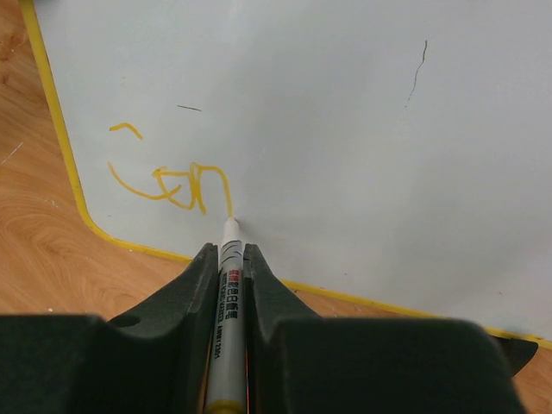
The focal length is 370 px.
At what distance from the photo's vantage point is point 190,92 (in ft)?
0.507

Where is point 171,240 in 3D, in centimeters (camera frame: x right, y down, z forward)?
(-6.2, 2.0, 21.6)

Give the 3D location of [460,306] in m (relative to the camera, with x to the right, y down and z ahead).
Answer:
(0.102, 0.055, 0.213)

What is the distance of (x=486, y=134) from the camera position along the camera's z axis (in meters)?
0.148

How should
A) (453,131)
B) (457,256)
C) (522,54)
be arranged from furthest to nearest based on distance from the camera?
(457,256), (453,131), (522,54)

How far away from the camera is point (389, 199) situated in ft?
0.574

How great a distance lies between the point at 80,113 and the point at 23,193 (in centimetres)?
13.2

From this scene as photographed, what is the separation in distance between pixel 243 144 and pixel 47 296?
0.183 meters

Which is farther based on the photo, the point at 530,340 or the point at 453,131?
the point at 530,340

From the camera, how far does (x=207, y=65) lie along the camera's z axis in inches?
5.76

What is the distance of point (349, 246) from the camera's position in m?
0.197

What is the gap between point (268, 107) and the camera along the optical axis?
0.505 ft

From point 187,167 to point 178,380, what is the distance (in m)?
0.131

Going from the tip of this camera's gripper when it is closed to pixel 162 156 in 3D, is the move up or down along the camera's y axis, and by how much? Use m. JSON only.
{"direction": "up", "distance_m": 0.043}

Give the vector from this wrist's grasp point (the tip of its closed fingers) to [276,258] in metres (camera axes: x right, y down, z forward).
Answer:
(0.017, 0.011, 0.063)

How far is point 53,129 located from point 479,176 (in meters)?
0.282

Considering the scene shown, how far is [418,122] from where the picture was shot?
14.9 cm

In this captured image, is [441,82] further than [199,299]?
Yes

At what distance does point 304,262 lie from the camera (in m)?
0.210

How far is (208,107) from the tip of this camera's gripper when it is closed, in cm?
6.3

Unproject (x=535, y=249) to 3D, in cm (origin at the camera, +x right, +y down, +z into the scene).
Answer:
(12.0, 2.0, 18.1)

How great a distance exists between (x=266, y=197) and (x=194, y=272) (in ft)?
0.263

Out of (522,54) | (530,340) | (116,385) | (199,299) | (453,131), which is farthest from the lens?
(530,340)

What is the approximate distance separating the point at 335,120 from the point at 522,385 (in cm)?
21.5

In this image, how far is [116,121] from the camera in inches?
6.66

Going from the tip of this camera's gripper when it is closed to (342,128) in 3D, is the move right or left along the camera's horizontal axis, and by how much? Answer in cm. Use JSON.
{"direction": "right", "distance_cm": 4.5}

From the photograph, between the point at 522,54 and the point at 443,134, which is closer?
the point at 522,54
